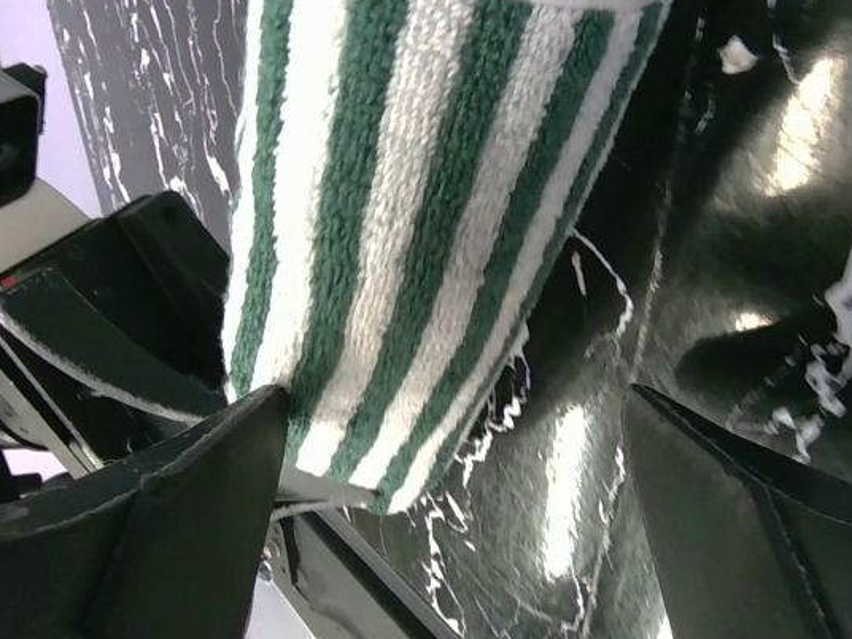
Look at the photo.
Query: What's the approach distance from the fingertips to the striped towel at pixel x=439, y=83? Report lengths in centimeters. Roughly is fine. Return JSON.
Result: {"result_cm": 1}
